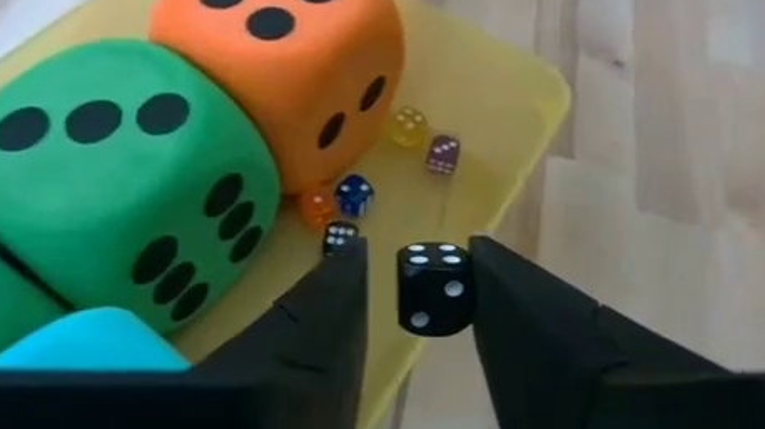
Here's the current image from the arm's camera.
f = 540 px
Query: If the image were displayed upside down on a monitor, which of the teal die at (84, 346) or the orange die at (278, 24) would a viewer see further down the screen?
Result: the orange die
Query: Starting at the small black die at (430, 286) in the picture, which direction, right or left, leads horizontally to the teal die at (84, 346)?
Result: left
Query: If the lens is focused on the orange die at (278, 24), should I tell the photographer to turn the focus nearer or farther to sharpen the teal die at (84, 346)?
Result: nearer
Query: If you set aside whichever of the orange die at (278, 24) and the small black die at (430, 286) is farther from the camera, is the orange die at (278, 24) what remains?
Result: no
Query: Which side of the photo, bottom or top, should a crop start from so that the orange die at (278, 24) disappears before the teal die at (84, 346)?
Result: top
Query: If this photo were mirrored left-to-right, would the orange die at (278, 24) appear on the left or right of the teal die at (84, 346)?
Result: left
